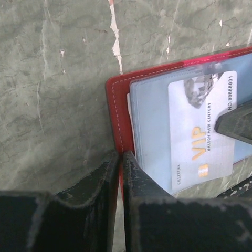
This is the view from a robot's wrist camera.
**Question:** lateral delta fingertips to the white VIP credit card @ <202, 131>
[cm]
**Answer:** right: 5.9 cm

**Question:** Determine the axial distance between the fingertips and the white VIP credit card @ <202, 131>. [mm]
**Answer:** roughly 22 mm

